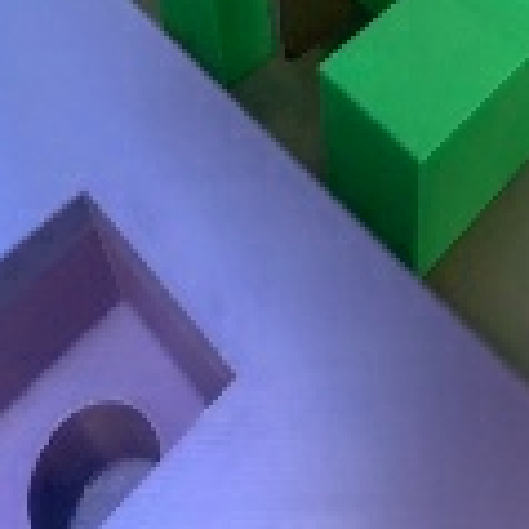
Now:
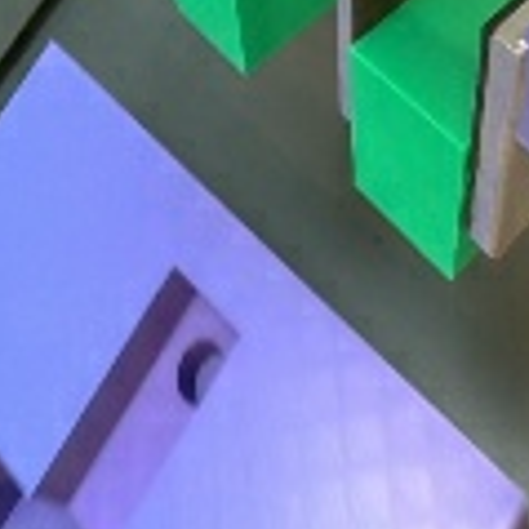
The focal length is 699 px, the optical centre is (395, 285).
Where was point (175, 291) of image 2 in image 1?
[72, 263]
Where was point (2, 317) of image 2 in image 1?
out of view
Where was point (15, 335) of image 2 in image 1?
out of view
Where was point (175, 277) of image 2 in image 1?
[79, 225]
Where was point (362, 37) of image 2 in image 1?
moved
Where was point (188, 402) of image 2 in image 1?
out of view
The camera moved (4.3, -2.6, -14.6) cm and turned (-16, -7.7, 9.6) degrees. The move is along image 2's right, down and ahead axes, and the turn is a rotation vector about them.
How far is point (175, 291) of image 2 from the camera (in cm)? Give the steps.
Match in image 1: (72, 263)
Lens distortion: small
Corrected for the turn = (72, 263) rotated by (16, 7.7, -9.6) degrees = (155, 115)
Parallax in y = 115 - 291 = -176 px
Pixels from centre = 115 - 285 = -170 px
Depth = (focal length * move down - pixels from centre * move ahead) / parallax = (699 * (-2.6) - (-170) * (-14.6)) / (-176) = (-1817.4 - 2482) / (-176) = -4299.4 / (-176) = 24.4 cm
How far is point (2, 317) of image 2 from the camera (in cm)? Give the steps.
Match in image 1: out of view, so can't triangulate
Estimated depth ~ 25.3 cm
